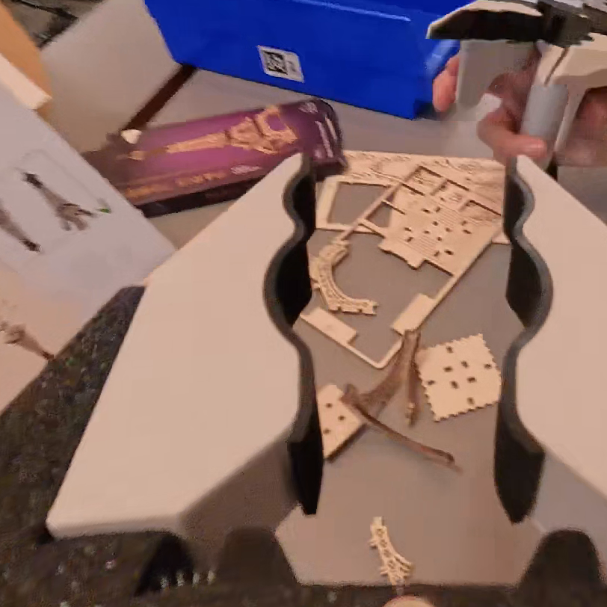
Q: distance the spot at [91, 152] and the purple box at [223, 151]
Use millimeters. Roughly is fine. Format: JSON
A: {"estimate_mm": 108}
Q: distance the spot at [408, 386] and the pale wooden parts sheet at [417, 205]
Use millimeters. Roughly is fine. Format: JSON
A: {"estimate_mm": 149}
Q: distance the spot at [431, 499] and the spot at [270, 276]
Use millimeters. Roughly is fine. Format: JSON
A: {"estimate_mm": 258}
